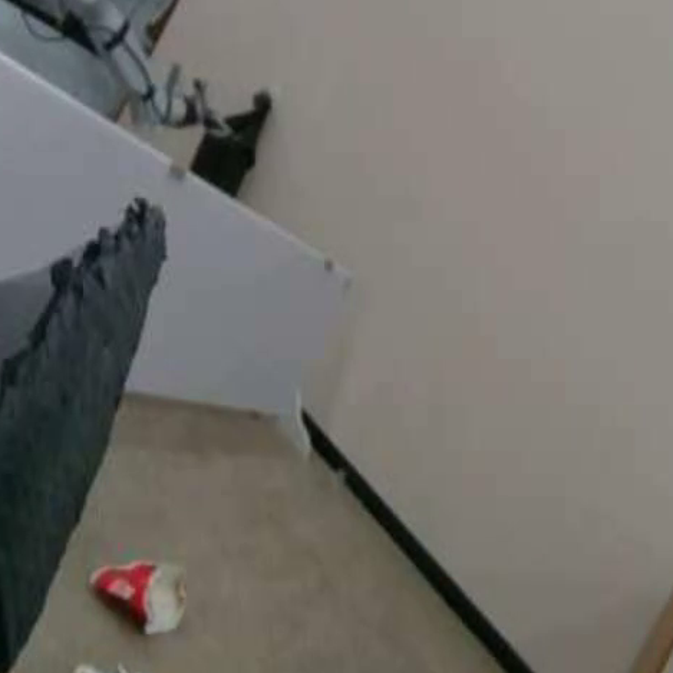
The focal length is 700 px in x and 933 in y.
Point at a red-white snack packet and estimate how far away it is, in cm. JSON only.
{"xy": [147, 589], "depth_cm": 104.9}
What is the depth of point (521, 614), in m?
1.898
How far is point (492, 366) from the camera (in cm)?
205.4
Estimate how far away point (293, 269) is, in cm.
189.3
